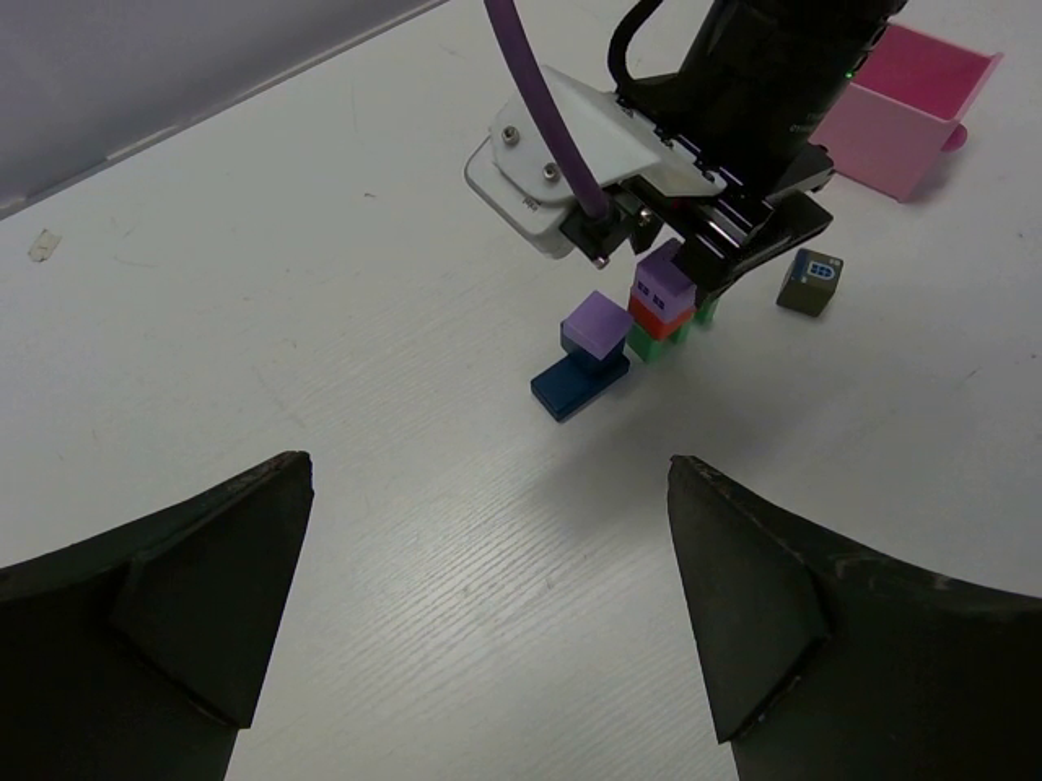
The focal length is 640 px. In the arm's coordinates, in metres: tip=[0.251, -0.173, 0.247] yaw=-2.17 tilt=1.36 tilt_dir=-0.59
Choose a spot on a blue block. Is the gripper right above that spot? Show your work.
Blue block: pixel (562, 389)
Going straight down, the gripper lands at: (519, 619)
Gap right in the picture ≈ 0.028 m
Gap up in the picture ≈ 0.136 m
Picture right, in the arm's axes = (cos(yaw), sin(yaw)) = (cos(-2.17), sin(-2.17)) = (-0.564, -0.826)
Picture up, in the arm's axes = (-sin(yaw), cos(yaw)) = (0.826, -0.564)
Move = gap right · picture right + gap up · picture up = 0.028 · (-0.564, -0.826) + 0.136 · (0.826, -0.564) = (0.097, -0.100) m
New position = tip + move = (0.251, -0.173) + (0.097, -0.100) = (0.348, -0.273) m
Length of the move = √(0.097² + (-0.100)²) = 0.139 m
Lined up (within 0.02 m)? 0.139 ≥ 0.02, so no
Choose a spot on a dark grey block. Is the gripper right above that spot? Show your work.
Dark grey block: pixel (811, 280)
Going straight down, the gripper lands at: (519, 619)
Gap right in the picture ≈ 0.189 m
Gap up in the picture ≈ 0.202 m
Picture right, in the arm's axes = (cos(yaw), sin(yaw)) = (cos(-2.17), sin(-2.17)) = (-0.564, -0.826)
Picture up, in the arm's axes = (-sin(yaw), cos(yaw)) = (0.826, -0.564)
Move = gap right · picture right + gap up · picture up = 0.189 · (-0.564, -0.826) + 0.202 · (0.826, -0.564) = (0.060, -0.270) m
New position = tip + move = (0.251, -0.173) + (0.060, -0.270) = (0.311, -0.443) m
Length of the move = √(0.060² + (-0.270)²) = 0.277 m
Lined up (within 0.02 m)? 0.277 ≥ 0.02, so no
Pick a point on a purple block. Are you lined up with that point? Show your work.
Purple block: pixel (598, 324)
Going straight down, the gripper lands at: (519, 619)
Gap right in the picture ≈ 0.048 m
Gap up in the picture ≈ 0.155 m
Picture right, in the arm's axes = (cos(yaw), sin(yaw)) = (cos(-2.17), sin(-2.17)) = (-0.564, -0.826)
Picture up, in the arm's axes = (-sin(yaw), cos(yaw)) = (0.826, -0.564)
Move = gap right · picture right + gap up · picture up = 0.048 · (-0.564, -0.826) + 0.155 · (0.826, -0.564) = (0.101, -0.127) m
New position = tip + move = (0.251, -0.173) + (0.101, -0.127) = (0.352, -0.300) m
Length of the move = √(0.101² + (-0.127)²) = 0.162 m
Lined up (within 0.02 m)? 0.162 ≥ 0.02, so no
